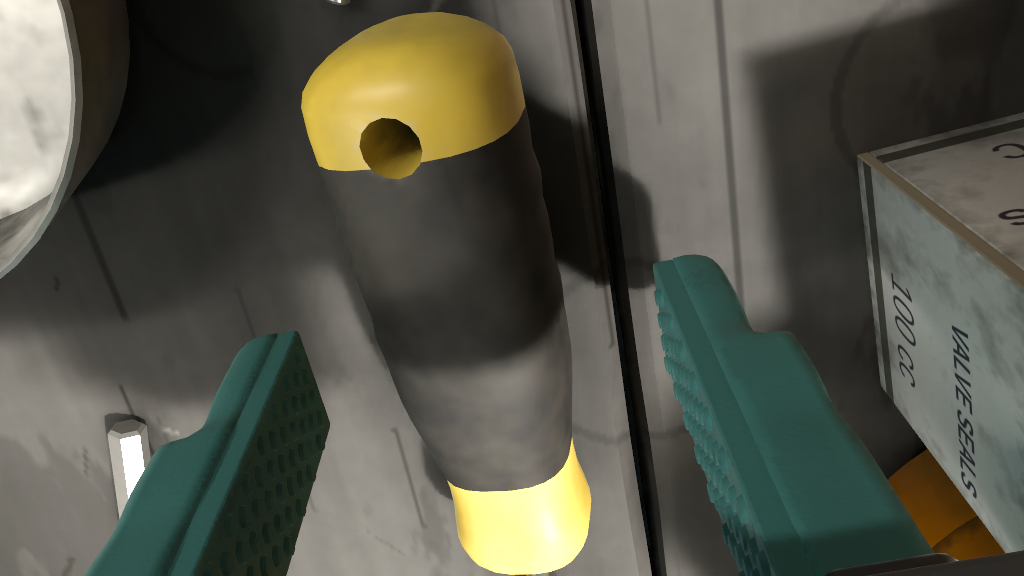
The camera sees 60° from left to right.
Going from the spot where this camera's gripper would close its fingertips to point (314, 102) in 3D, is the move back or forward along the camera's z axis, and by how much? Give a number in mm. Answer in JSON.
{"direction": "back", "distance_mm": 27}

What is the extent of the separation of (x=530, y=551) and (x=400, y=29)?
0.313 feet

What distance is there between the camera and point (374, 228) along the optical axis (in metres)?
0.13

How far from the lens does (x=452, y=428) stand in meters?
0.15

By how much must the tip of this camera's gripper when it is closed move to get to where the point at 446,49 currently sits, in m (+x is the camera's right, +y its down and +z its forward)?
(-0.004, -0.043, -0.030)

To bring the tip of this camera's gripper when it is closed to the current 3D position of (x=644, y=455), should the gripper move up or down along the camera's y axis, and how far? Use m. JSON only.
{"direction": "down", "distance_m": 0.028}

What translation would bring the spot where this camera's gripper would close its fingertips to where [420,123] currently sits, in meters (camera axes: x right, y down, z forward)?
(-0.008, -0.033, -0.031)

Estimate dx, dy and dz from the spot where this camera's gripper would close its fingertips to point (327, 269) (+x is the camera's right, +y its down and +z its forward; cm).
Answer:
(-3.0, -1.3, 1.4)

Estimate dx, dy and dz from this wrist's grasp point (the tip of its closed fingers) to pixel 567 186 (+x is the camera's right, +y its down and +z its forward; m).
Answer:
(0.015, -0.028, 0.008)

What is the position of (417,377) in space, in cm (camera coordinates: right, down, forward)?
(-1.5, 1.5, 14.5)

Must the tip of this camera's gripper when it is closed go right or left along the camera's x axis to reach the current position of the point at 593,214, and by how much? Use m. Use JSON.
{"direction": "right", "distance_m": 0.020}

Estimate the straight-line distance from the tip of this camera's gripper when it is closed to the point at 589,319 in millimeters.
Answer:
28

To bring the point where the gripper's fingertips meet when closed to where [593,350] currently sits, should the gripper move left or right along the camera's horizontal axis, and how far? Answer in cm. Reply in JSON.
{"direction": "right", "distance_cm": 2.1}

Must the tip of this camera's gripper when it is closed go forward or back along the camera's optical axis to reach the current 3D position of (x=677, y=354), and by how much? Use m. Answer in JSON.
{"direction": "back", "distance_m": 0.025}

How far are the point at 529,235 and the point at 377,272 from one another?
0.079ft

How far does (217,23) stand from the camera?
14.7cm

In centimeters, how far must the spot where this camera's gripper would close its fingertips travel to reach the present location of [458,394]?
1.1

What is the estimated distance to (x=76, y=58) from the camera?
11.7 cm

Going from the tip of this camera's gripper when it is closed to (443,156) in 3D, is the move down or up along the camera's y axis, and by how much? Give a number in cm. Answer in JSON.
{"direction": "up", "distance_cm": 2.8}

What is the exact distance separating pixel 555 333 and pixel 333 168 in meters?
0.04
